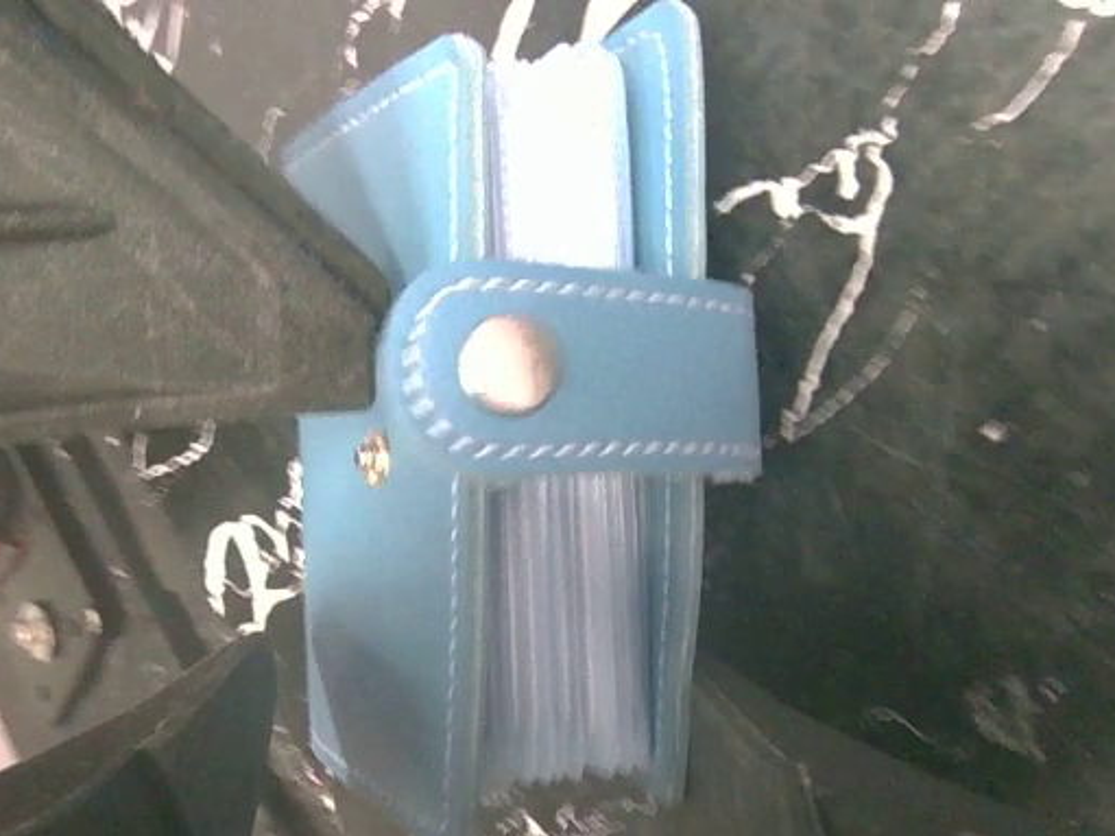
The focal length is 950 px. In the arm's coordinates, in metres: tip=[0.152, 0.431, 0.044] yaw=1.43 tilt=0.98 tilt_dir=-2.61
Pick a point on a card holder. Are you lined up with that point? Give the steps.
Card holder: pixel (640, 337)
Where the gripper would land if it went straight down: (421, 645)
Gap right in the image ≈ 0.041 m
Gap up in the image ≈ 0.046 m
Image right, in the arm's axes = (cos(yaw), sin(yaw)) = (cos(1.43), sin(1.43)) = (0.140, 0.990)
Image up, in the arm's axes = (-sin(yaw), cos(yaw)) = (-0.990, 0.140)
Move = gap right × image right + gap up × image up = 0.041 × (0.140, 0.990) + 0.046 × (-0.990, 0.140) = (-0.040, 0.047) m
New position = tip + move = (0.152, 0.431) + (-0.040, 0.047) = (0.112, 0.478) m
Distance to move = √((-0.040)² + 0.047²) = 0.062 m
Lined up (within 0.02 m)? 0.062 ≥ 0.02, so no
